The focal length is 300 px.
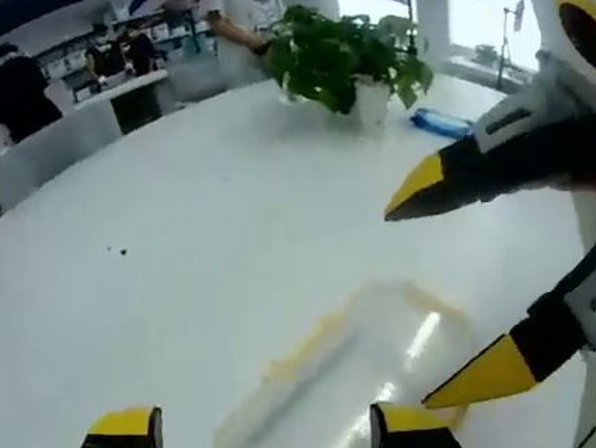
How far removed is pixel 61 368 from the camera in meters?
0.22

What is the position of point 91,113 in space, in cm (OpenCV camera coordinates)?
(-64.1, -39.1, 74.5)

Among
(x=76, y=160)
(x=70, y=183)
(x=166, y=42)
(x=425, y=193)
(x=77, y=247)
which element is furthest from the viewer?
(x=166, y=42)

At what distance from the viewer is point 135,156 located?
0.65 meters

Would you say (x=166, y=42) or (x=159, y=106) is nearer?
(x=159, y=106)

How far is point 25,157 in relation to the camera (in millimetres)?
603

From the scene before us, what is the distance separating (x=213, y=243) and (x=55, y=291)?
25.3 centimetres

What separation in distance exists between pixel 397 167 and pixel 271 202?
239 millimetres

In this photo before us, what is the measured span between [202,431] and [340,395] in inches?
4.66

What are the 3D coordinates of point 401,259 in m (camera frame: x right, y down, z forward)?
(0.122, 0.038, 0.332)

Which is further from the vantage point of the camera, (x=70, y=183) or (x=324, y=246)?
(x=70, y=183)

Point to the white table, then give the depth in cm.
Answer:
(89, 312), 28.5 cm

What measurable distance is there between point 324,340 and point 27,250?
1.883 ft

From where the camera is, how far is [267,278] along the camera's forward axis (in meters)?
0.32

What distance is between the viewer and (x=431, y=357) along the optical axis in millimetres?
234

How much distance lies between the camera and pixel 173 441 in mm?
178

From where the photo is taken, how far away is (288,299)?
294mm

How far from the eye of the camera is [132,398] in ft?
0.68
